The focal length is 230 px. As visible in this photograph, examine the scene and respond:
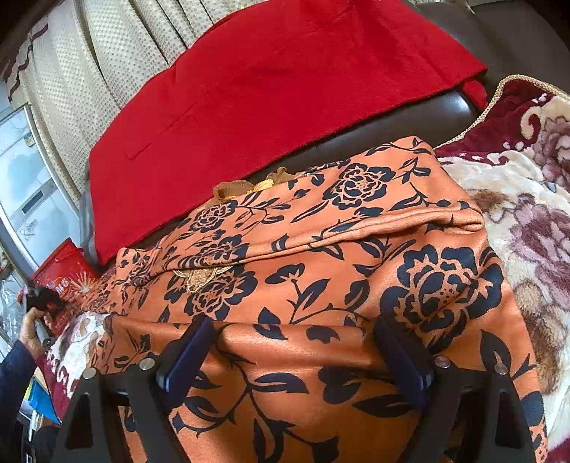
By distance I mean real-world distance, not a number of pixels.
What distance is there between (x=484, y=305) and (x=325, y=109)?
37.2 cm

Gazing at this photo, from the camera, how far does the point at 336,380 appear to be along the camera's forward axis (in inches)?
3.17

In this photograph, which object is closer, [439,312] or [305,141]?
[439,312]

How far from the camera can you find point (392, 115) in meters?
0.315

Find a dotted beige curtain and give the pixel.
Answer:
[101, 57]

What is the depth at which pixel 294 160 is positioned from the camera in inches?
14.90

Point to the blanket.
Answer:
[541,221]

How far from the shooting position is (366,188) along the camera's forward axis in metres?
0.198

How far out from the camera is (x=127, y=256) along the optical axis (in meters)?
0.388

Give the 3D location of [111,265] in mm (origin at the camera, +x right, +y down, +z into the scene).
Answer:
(-610, 103, 627)

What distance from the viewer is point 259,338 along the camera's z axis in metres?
0.098

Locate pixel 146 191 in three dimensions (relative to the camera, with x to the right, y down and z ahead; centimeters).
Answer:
(-37.5, -11.6, 53.5)

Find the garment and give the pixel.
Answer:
(325, 273)

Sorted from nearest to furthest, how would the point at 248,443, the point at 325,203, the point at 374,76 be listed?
the point at 248,443 → the point at 325,203 → the point at 374,76

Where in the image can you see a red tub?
(66, 273)

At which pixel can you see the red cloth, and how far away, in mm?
(269, 87), 389 mm

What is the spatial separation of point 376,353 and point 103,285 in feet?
1.847

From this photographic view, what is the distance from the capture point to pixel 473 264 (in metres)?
0.094

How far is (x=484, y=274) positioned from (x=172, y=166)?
1.919 ft

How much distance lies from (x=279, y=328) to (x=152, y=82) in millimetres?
820

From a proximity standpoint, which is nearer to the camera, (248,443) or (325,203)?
(248,443)

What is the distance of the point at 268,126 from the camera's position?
394mm

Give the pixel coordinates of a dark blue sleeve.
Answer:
(6, 384)
